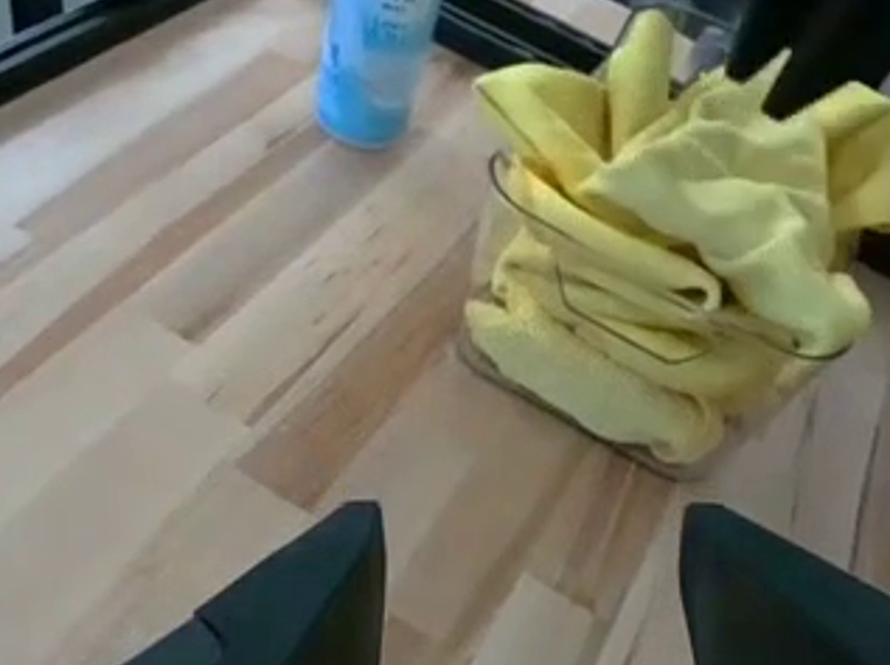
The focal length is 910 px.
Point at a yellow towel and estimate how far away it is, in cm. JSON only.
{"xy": [694, 206], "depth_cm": 37.8}
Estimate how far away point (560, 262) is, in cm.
39.1
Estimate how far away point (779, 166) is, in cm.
41.7
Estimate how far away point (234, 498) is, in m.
0.377
